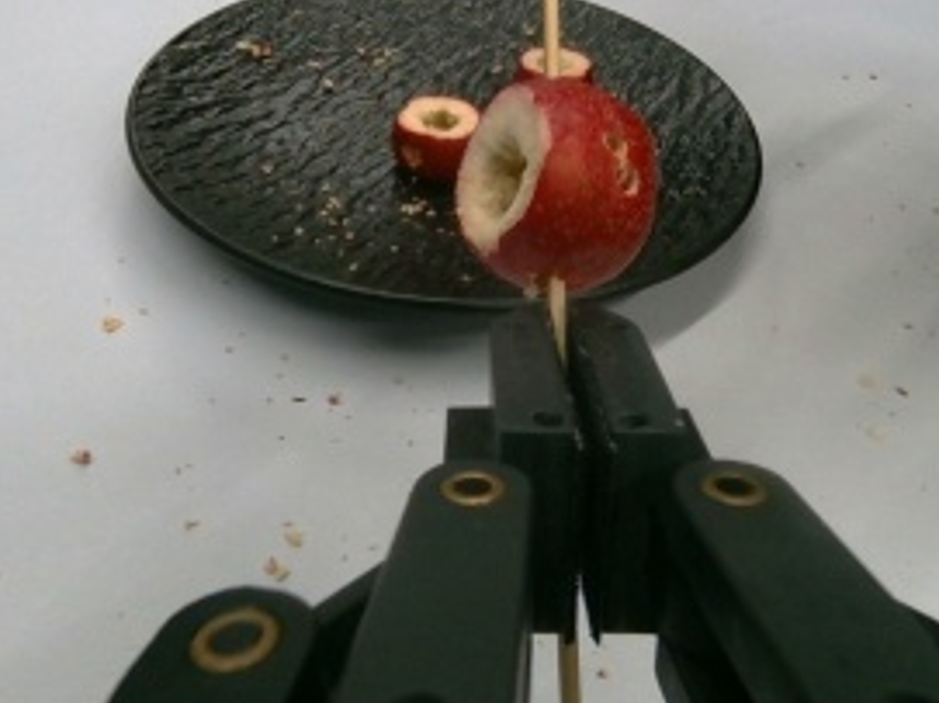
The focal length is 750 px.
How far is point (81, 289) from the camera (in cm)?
20.8
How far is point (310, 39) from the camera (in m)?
0.292
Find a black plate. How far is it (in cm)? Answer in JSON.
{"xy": [268, 95], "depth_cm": 26.3}
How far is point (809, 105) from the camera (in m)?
0.327
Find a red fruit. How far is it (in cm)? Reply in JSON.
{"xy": [559, 178], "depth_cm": 8.5}
